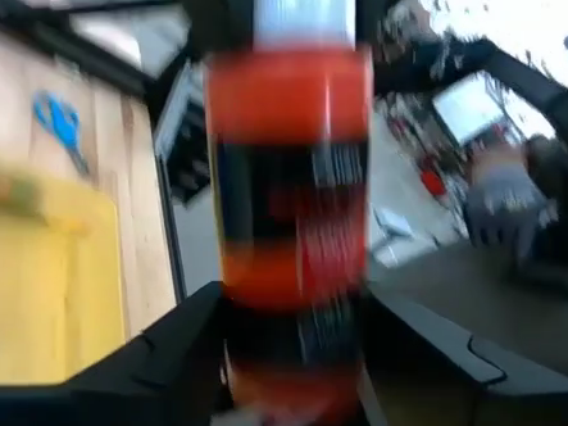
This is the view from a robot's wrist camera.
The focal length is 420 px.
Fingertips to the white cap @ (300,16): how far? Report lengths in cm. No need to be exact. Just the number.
7

